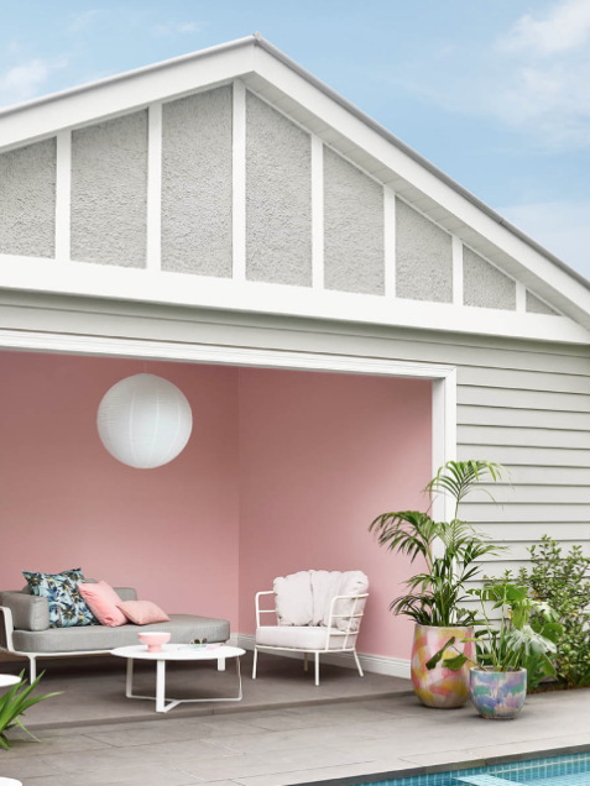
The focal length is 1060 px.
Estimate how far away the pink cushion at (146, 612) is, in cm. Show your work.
Edges: (116, 605), (169, 619)
Real size ~ 40.4 cm
Size in the image = sqrt((169 - 116)**2 + (619 - 605)**2) = 55 px
Depth = focal length * real size / size in the image = 1060 * 40.4 / 55 = 778.6 cm
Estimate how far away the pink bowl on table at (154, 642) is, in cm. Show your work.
Edges: (138, 637), (170, 637)
Real size ~ 20.2 cm
Size in the image = 170 - 138 = 32 px
Depth = focal length * real size / size in the image = 1060 * 20.2 / 32 = 669.1 cm
